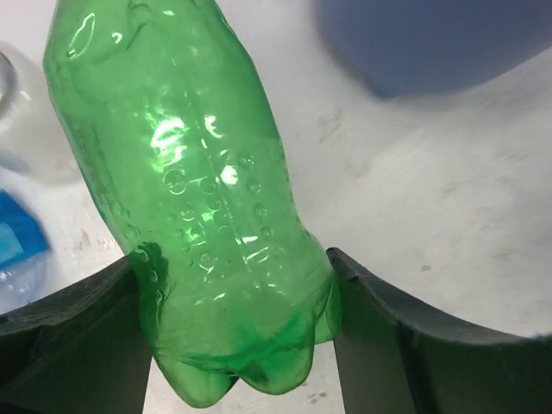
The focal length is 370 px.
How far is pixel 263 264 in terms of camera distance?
0.330 ft

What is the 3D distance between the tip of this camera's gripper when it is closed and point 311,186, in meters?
0.205

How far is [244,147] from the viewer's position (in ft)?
0.315

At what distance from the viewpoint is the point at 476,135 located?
375 mm

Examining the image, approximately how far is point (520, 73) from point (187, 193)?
42.3 centimetres

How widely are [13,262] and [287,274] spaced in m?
0.278

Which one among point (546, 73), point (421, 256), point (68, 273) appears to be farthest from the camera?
point (546, 73)

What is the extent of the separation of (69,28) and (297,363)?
0.344ft

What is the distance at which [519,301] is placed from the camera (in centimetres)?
35.9

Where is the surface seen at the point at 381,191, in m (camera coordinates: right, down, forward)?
(0.098, -0.014, 0.354)

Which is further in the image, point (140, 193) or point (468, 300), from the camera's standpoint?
point (468, 300)

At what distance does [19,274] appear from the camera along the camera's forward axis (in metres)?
0.290

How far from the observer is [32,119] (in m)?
0.222

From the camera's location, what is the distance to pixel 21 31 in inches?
12.76

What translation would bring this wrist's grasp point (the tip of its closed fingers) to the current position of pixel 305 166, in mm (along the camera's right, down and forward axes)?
(40, -55, 198)

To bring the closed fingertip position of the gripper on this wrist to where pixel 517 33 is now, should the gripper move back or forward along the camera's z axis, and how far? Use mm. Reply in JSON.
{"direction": "forward", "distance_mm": 80}

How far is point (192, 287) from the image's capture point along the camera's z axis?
100mm

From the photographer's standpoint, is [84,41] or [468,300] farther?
[468,300]

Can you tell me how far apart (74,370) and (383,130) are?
33.9cm

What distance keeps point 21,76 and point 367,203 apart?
282 millimetres

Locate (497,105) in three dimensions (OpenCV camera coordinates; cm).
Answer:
(22.0, -10.1, 38.2)

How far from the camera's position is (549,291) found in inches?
14.35

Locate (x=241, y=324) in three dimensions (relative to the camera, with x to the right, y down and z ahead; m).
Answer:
(-0.009, 0.032, 0.102)

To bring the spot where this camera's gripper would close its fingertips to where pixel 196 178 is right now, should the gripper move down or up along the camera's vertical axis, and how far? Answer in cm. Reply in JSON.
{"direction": "up", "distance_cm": 2.6}

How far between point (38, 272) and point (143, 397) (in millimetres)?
245

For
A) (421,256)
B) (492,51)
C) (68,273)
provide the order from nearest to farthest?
(492,51), (68,273), (421,256)
